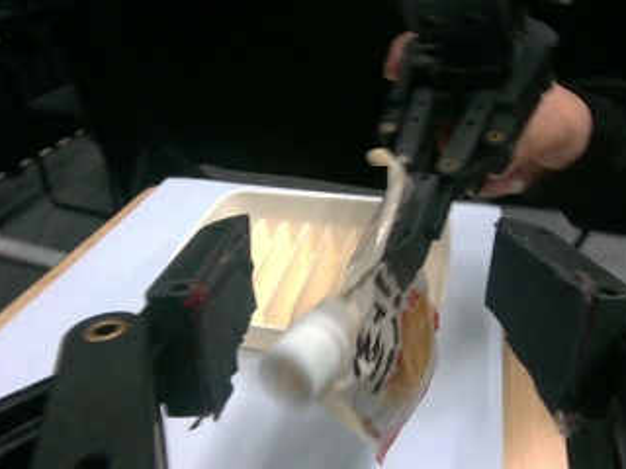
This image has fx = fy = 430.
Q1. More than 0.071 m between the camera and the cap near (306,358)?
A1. Yes.

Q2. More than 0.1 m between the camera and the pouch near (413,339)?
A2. Yes.

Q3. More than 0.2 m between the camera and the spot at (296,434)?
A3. Yes.

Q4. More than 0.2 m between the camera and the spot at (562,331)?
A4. No.

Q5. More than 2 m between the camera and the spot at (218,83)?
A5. No.

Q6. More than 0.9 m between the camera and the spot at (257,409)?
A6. No.

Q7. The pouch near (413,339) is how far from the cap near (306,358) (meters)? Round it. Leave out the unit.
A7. 0.07

